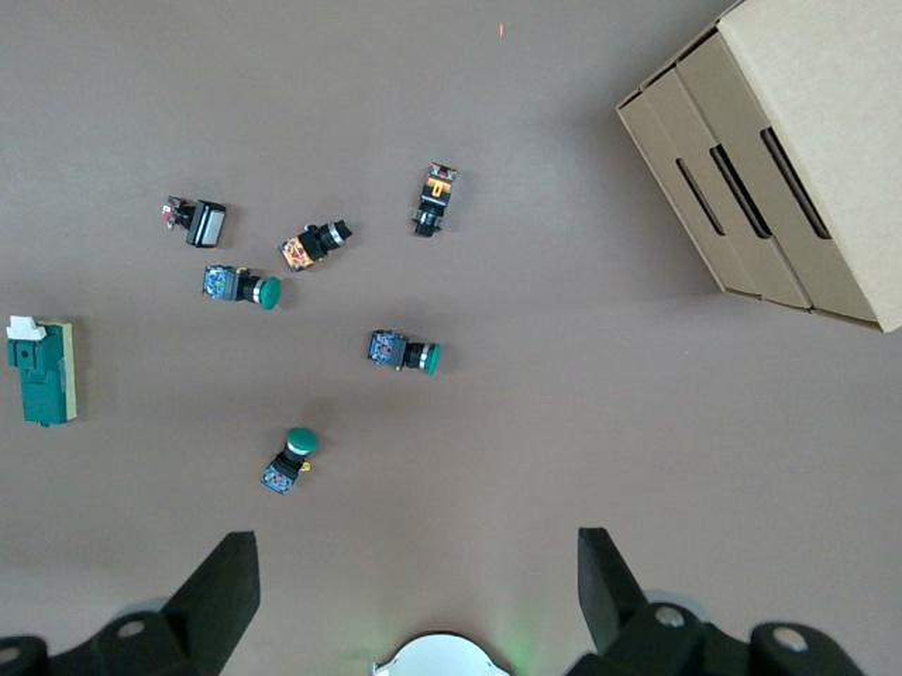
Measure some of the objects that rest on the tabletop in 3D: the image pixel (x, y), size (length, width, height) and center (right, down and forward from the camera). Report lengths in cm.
1. small electronic component: [436, 193]; [7.5, 3.0, 3.5]; [-1.8, -14.9, 59.7] cm
2. small electronic component: [203, 220]; [6.6, 4.8, 3.2]; [-28.8, -13.0, 61.0] cm
3. small electronic component: [220, 282]; [8.4, 3.7, 3.2]; [-23.5, -6.0, 62.3] cm

